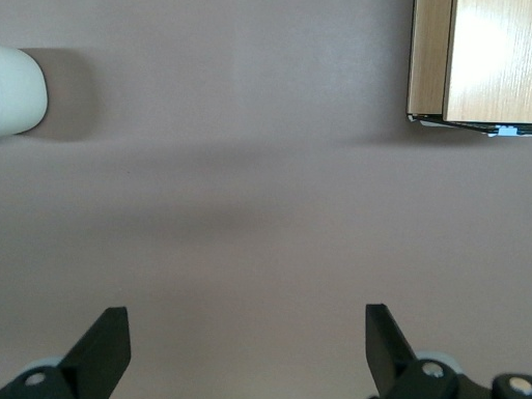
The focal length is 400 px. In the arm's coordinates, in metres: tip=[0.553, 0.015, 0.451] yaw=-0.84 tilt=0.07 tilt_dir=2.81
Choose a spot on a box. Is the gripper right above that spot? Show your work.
Box: pixel (510, 18)
Spot straight below the gripper: (288, 152)
Error right in the image ≈ 0.236 m
Error up in the image ≈ 0.157 m
Image right, in the arm's axes = (cos(yaw), sin(yaw)) = (cos(-0.84), sin(-0.84)) = (0.667, -0.745)
Image up, in the arm's axes = (-sin(yaw), cos(yaw)) = (0.745, 0.667)
Move = error right × image right + error up × image up = 0.236 × (0.667, -0.745) + 0.157 × (0.745, 0.667) = (0.274, -0.071) m
Goal = tip + move = (0.553, 0.015) + (0.274, -0.071) = (0.827, -0.056) m
Length of the move = √(0.274² + (-0.071)²) = 0.283 m
Lined up (within 0.02 m)? 0.283 ≥ 0.02, so no
